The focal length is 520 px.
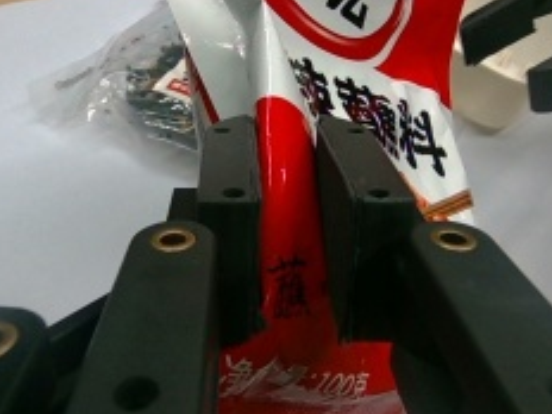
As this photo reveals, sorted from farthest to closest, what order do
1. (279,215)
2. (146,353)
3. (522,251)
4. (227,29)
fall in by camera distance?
(522,251) → (227,29) → (279,215) → (146,353)

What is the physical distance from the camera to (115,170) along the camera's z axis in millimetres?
306

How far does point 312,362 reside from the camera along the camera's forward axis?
107 millimetres

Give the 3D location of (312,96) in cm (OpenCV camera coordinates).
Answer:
(1.0, -3.0, 14.0)

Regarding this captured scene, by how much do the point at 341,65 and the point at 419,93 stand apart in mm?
35

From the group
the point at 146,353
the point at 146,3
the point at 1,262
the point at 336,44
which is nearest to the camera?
the point at 146,353

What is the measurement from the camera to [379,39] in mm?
161

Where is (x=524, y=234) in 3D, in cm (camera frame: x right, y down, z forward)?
(16.5, 1.8, 35.1)

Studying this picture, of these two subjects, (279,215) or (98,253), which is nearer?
(279,215)

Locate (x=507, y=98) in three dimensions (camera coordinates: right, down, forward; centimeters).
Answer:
(17.6, -8.3, 39.7)

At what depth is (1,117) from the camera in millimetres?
315

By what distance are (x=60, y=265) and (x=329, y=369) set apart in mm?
186

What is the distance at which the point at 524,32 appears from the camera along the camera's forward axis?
265 mm

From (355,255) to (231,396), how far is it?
0.040 meters

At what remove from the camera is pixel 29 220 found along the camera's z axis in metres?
0.268

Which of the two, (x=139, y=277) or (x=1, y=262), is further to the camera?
(x=1, y=262)

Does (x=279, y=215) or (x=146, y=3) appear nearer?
(x=279, y=215)

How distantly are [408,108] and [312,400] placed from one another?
9.8 centimetres

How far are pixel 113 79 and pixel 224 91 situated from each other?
240 mm

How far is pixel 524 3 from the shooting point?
255 millimetres

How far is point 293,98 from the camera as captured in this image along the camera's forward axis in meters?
0.113

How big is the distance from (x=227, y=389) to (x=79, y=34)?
0.379 metres

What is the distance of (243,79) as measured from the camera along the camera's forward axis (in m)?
0.124
